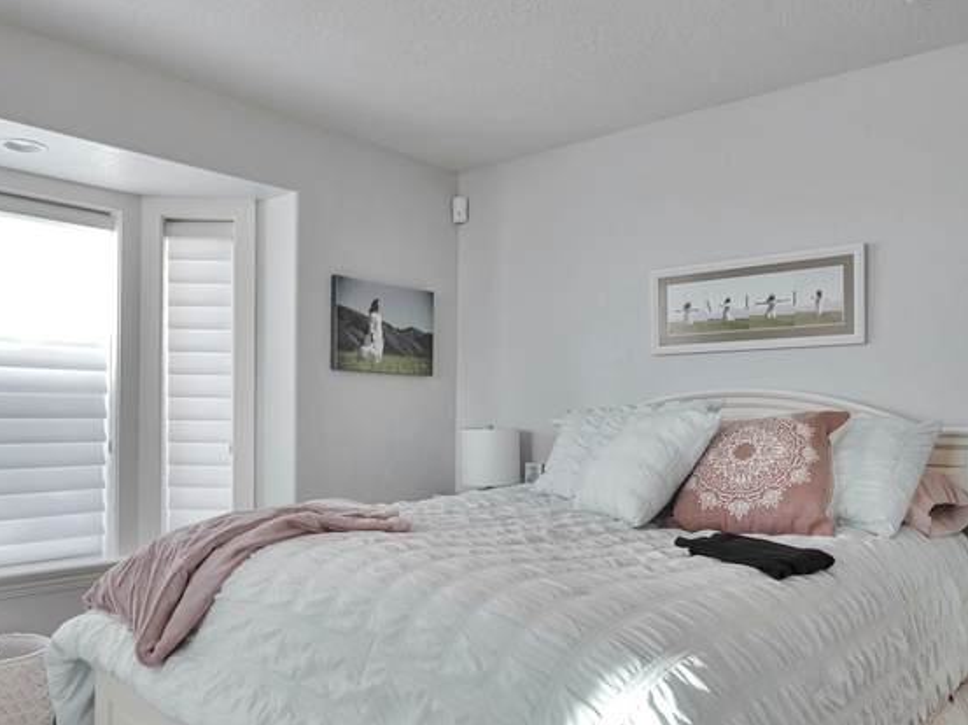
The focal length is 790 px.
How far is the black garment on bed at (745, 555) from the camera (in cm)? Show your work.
Endpoints: (675, 539), (830, 568)
Actual span: about 36.4 cm
Span in pixels = sqrt((830 - 675)^2 + (568 - 539)^2) = 158 px
Depth = focal length * actual span / span in pixels = 790 * 36.4 / 158 = 182.0 cm
